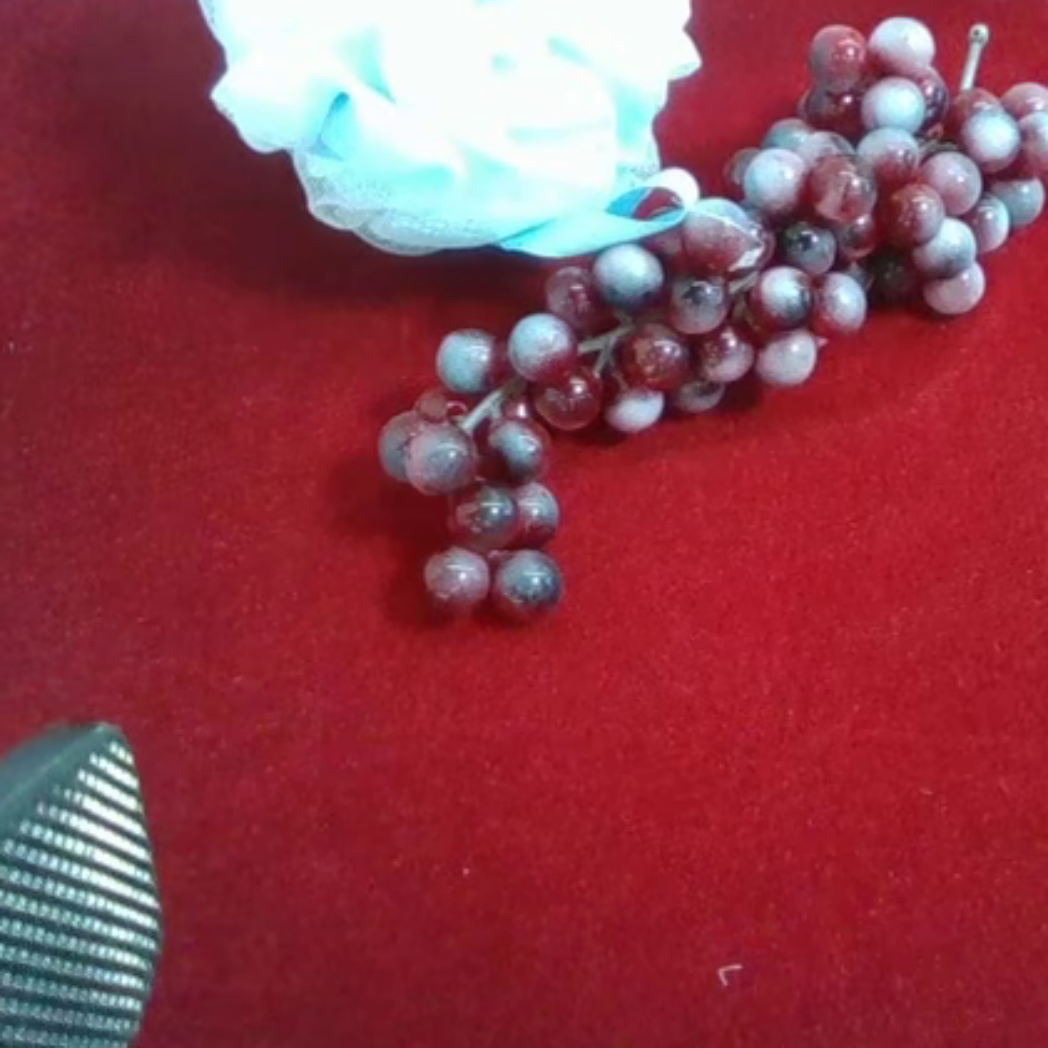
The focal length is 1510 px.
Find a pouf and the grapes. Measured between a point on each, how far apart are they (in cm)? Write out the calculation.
Pouf: at (434, 33), depth ≈ 40.8 cm
Grapes: at (745, 294), depth ≈ 41.4 cm
Offset across the image ≈ 10.8 cm
Depth offset = 41.4 − 40.8 = 0.6 cm
Total distance = √(offset across the image² + depth offset²) = √(10.8² + 0.6²) = 10.8 cm
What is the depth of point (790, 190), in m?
0.421
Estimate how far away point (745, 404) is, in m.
0.446
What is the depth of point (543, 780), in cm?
37.8
